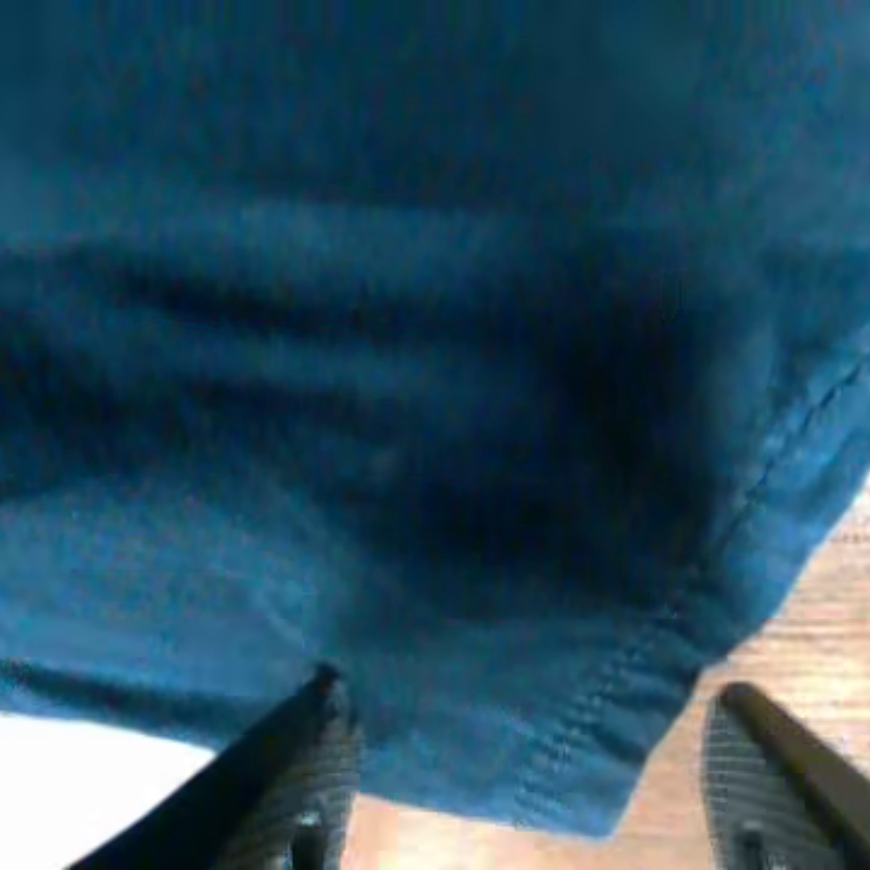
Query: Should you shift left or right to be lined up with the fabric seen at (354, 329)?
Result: Left.
